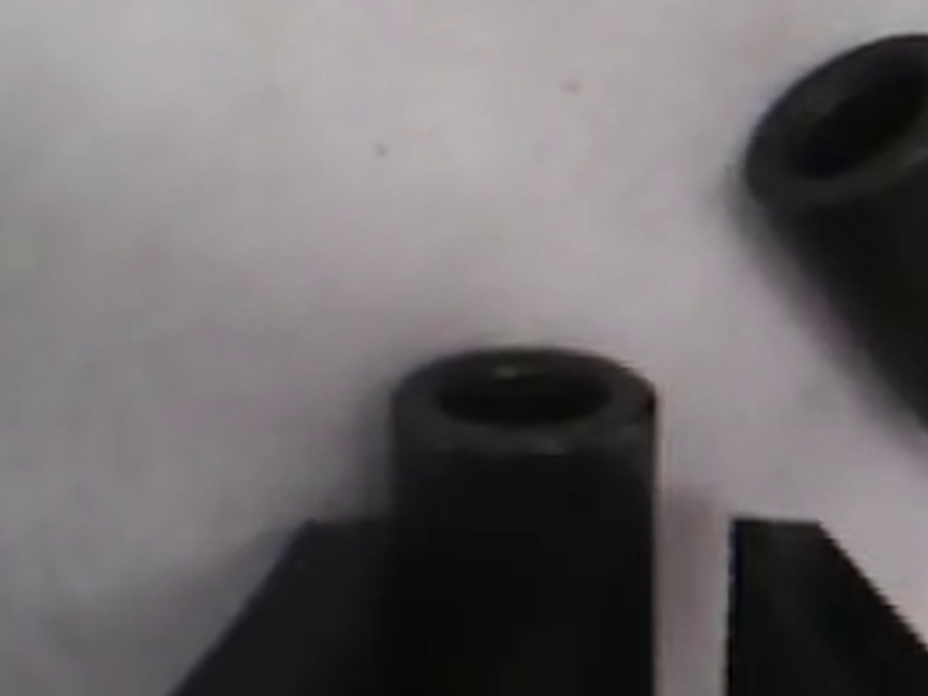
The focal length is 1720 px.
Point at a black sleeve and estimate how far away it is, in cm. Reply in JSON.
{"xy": [523, 624], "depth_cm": 10.3}
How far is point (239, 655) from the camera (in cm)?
9.6
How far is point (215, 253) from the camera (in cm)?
11.0
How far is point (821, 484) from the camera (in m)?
0.14
